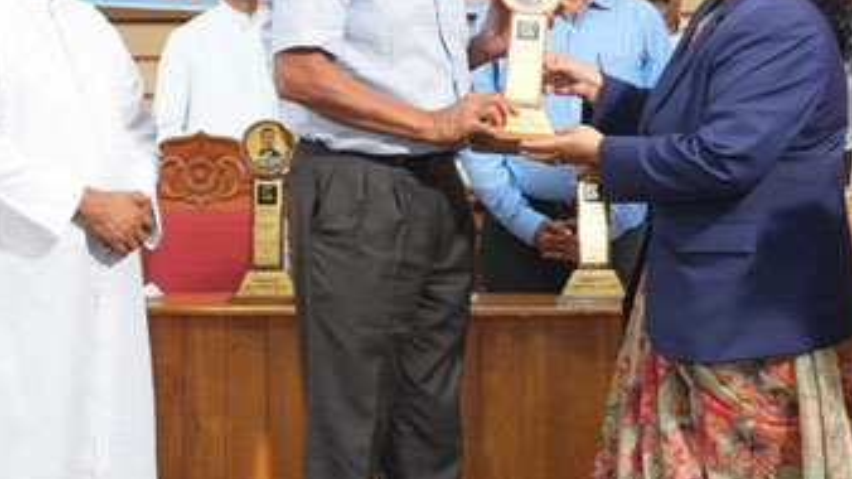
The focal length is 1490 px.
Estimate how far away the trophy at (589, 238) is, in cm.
344.5
